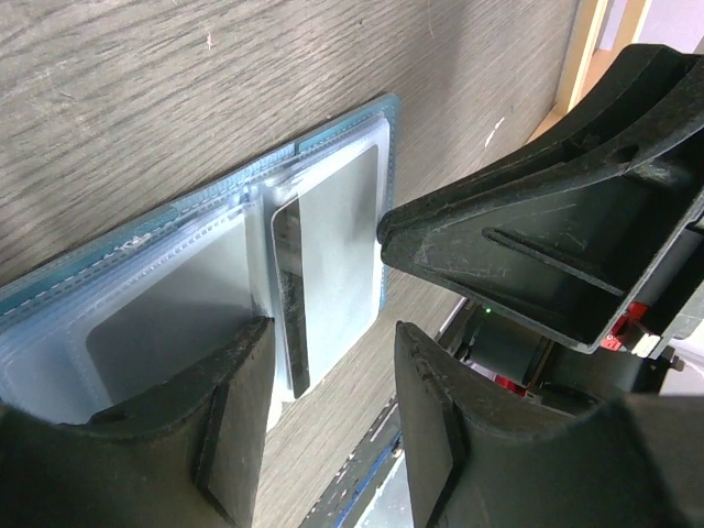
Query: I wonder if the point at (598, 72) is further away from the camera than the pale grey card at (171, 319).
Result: yep
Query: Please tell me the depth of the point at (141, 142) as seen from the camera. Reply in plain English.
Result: The camera is separated from the point at (141, 142) by 3.9 inches.
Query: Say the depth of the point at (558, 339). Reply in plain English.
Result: The point at (558, 339) is at a depth of 6.6 inches.
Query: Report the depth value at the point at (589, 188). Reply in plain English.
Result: The distance between the camera and the point at (589, 188) comes out to 6.0 inches.
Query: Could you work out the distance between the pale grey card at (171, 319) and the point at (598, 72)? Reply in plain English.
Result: The actual distance between the pale grey card at (171, 319) and the point at (598, 72) is close to 15.7 inches.
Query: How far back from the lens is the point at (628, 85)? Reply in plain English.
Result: The picture puts the point at (628, 85) at a depth of 6.7 inches.
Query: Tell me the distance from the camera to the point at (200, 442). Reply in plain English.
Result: In camera coordinates, the point at (200, 442) has a depth of 2.8 inches.
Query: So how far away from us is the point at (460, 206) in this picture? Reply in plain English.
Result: The z-distance from the camera to the point at (460, 206) is 6.3 inches.
